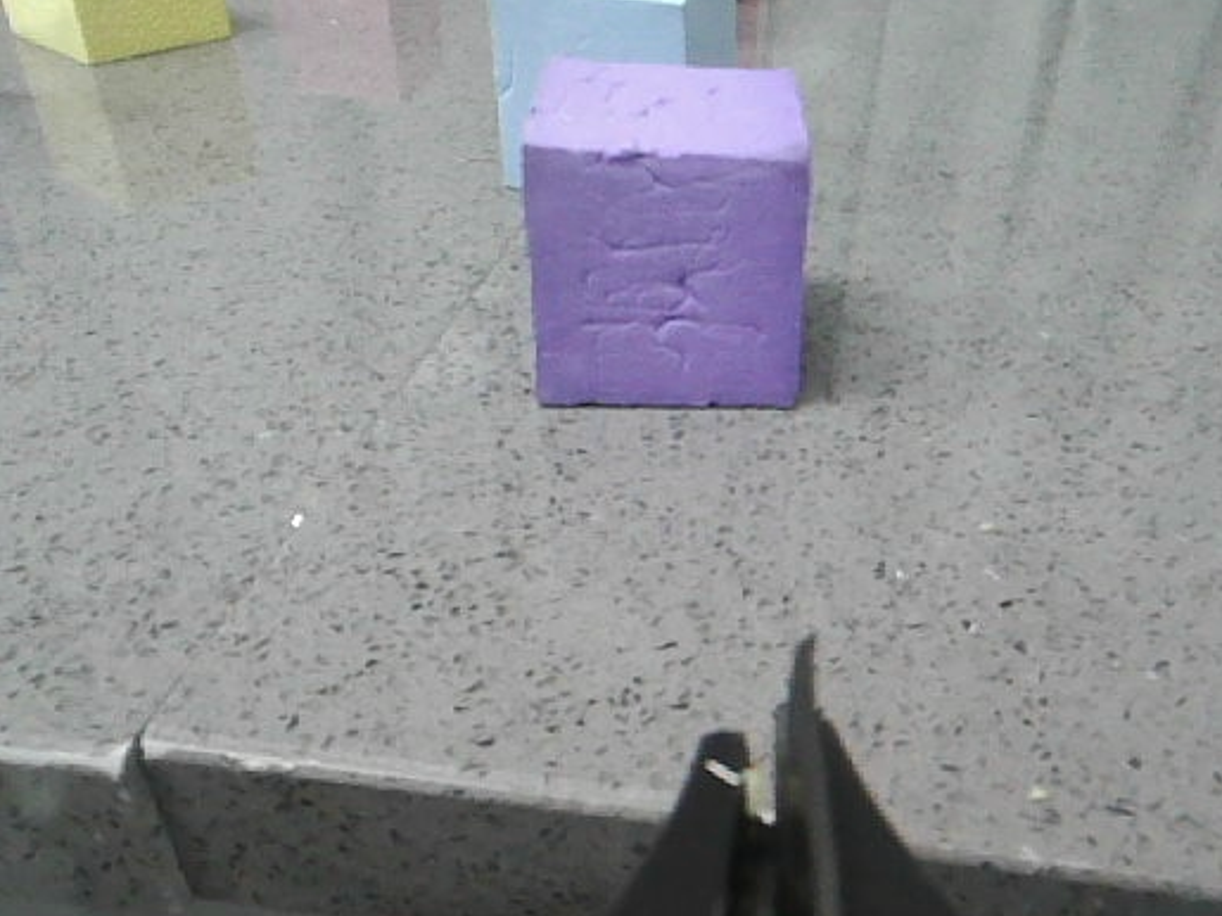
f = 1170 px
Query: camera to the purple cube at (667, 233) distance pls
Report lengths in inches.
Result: ~9.5 inches
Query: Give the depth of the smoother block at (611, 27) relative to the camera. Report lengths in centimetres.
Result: ~33.3 centimetres
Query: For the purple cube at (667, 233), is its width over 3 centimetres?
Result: yes
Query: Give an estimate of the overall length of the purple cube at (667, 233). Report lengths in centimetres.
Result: ~8.1 centimetres
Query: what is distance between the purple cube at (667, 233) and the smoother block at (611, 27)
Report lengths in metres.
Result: ~0.123 metres
